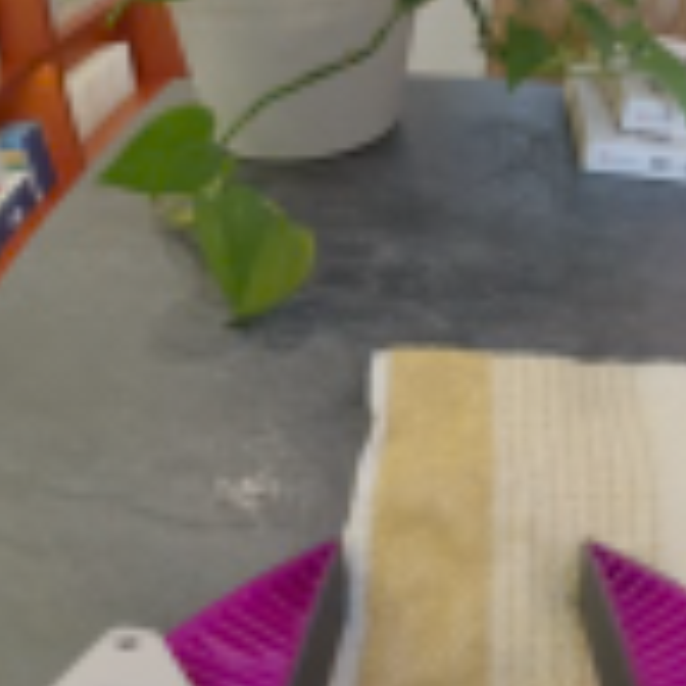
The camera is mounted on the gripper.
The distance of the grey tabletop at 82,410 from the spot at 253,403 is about 82 millimetres.
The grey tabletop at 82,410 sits 265 millimetres from the camera.
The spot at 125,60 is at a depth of 1958 millimetres.
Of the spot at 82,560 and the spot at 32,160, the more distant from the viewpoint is the spot at 32,160.
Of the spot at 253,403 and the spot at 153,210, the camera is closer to the spot at 253,403.
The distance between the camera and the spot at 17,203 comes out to 1605 millimetres.
